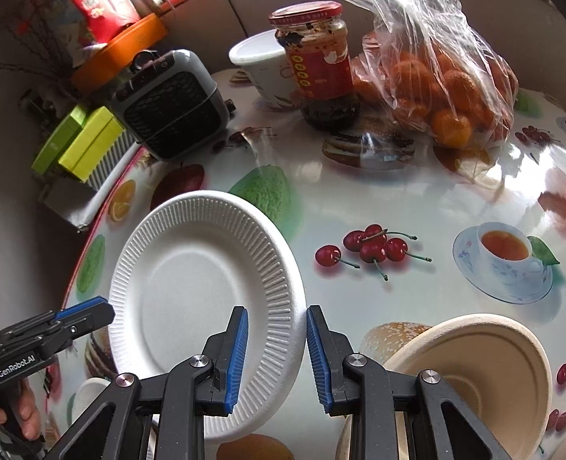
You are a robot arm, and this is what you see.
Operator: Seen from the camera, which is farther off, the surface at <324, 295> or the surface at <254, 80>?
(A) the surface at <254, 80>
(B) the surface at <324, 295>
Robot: A
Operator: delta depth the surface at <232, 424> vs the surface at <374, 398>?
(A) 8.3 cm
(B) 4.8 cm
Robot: B
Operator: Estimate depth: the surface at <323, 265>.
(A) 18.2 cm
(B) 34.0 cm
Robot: A
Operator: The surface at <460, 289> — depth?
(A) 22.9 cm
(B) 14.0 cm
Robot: B
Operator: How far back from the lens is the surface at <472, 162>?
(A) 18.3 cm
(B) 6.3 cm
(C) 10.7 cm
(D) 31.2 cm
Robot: A
